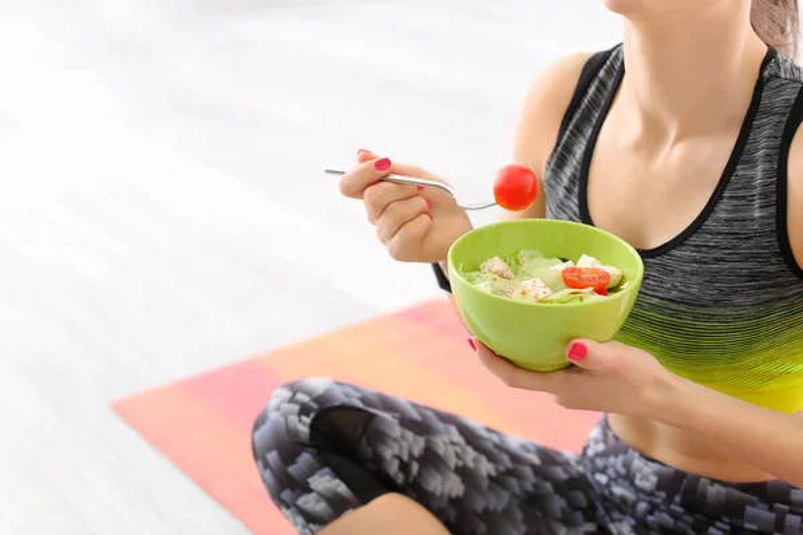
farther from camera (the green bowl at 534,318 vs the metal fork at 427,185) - the metal fork
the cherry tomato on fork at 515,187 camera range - 5 feet
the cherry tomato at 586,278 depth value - 4 feet
